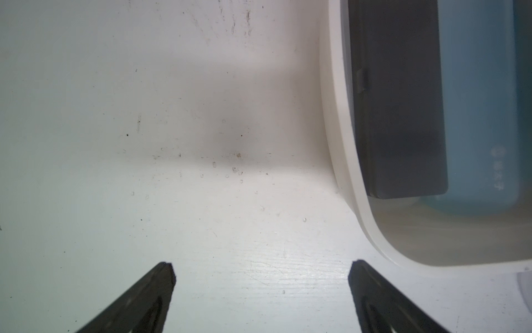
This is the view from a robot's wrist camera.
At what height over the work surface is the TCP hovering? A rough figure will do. I'd estimate 11 centimeters.
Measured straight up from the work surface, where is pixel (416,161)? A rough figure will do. It's 5 centimeters up.
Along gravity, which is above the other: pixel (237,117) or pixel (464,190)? It's pixel (464,190).
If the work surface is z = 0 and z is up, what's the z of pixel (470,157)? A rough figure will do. Its height is 3 centimeters.
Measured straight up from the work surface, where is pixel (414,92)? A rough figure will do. It's 5 centimeters up.
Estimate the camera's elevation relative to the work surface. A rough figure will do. The camera is at 20 centimeters.
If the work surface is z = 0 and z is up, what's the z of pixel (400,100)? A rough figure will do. Its height is 5 centimeters.
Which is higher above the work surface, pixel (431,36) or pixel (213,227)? It's pixel (431,36).
